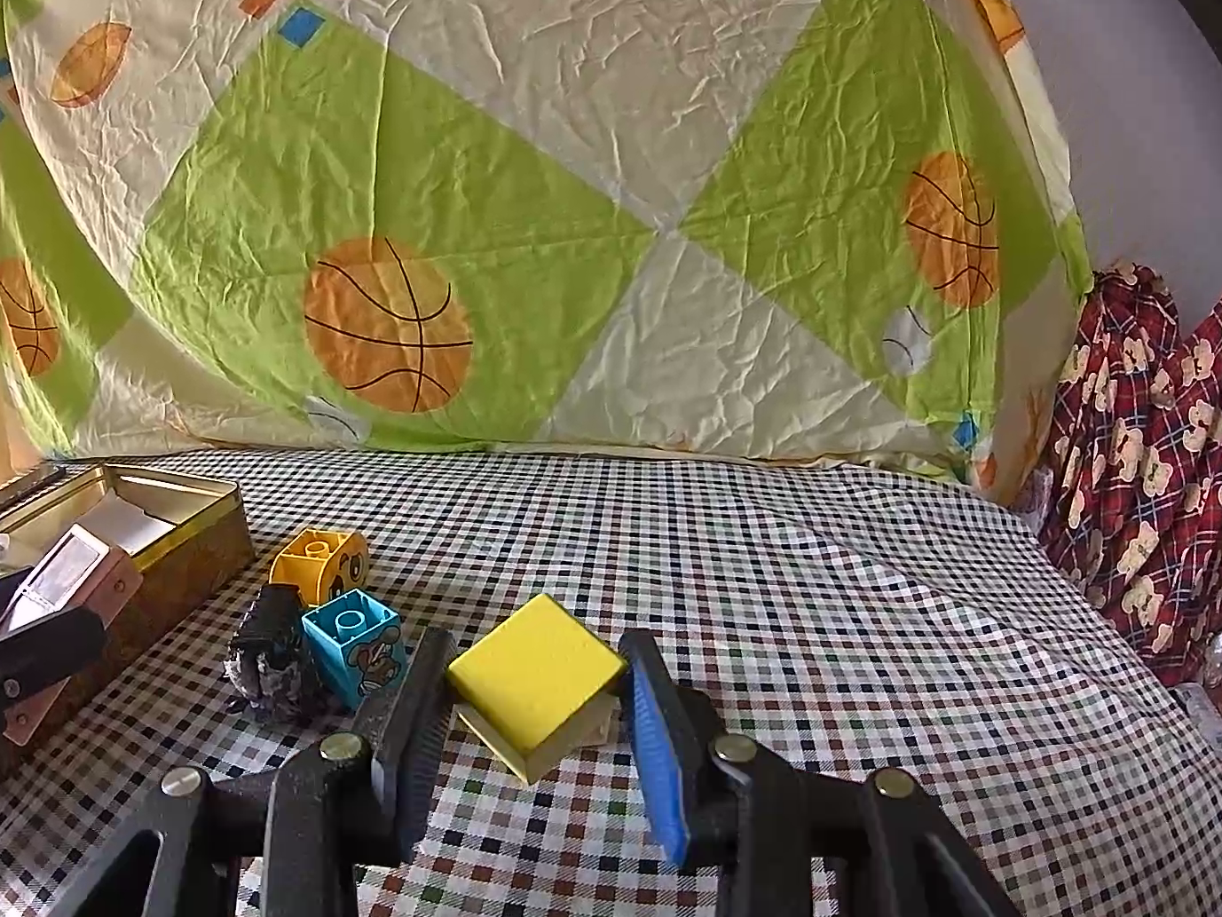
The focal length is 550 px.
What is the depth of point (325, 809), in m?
0.063
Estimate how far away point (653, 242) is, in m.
0.408
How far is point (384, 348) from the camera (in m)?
0.452
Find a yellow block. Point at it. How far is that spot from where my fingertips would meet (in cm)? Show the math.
Where the fingertips would meet: at (537, 652), depth ≈ 12.9 cm
Yellow block: at (539, 677), depth ≈ 10.3 cm
Forward = object depth - fingertip depth = 10.3 - 12.9 = -2.6 cm
Right of the fingertips ≈ 0.0 cm
Down from the fingertips ≈ -0.2 cm
Distance = √(forward² + right² + down²) = √((-2.6)² + 0.0² + (-0.2)²) = 2.6 cm
